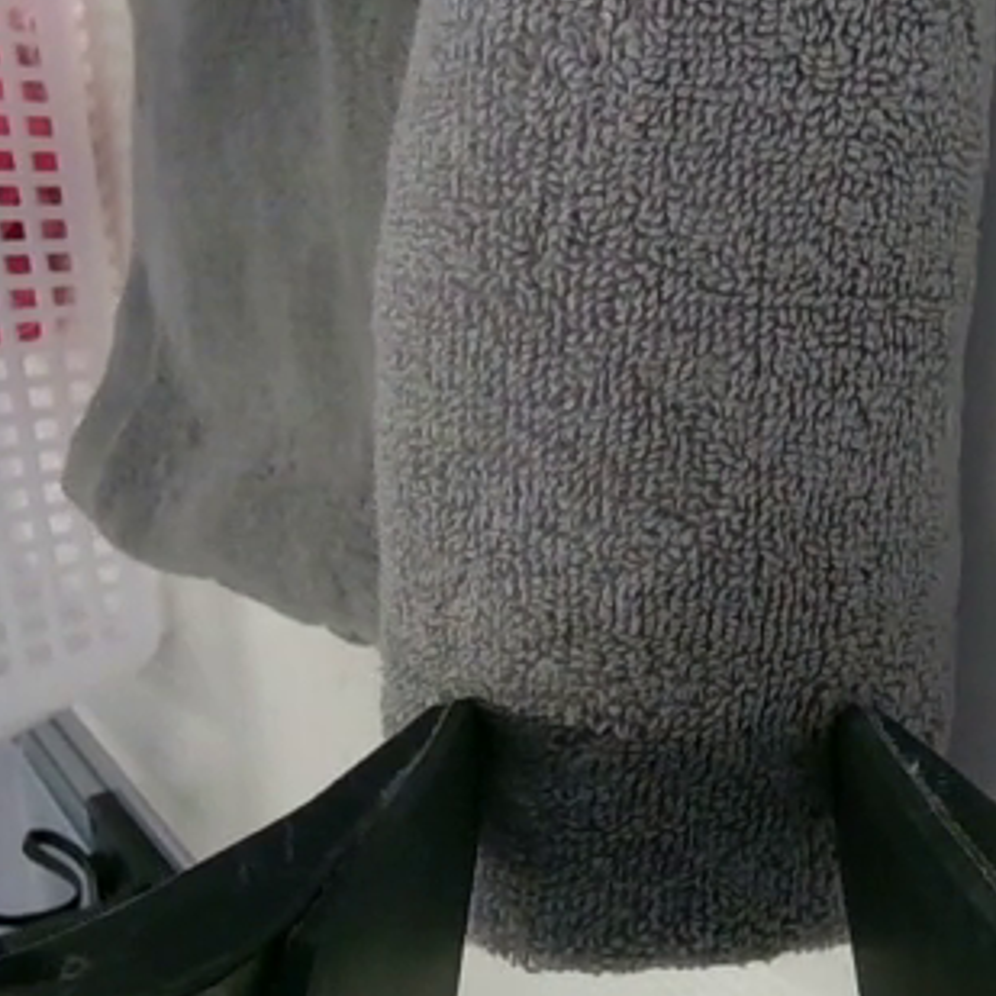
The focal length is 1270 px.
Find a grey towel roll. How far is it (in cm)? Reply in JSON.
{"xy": [688, 156], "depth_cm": 13.1}
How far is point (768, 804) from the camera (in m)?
0.144
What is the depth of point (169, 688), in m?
0.487
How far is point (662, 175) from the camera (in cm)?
13.1
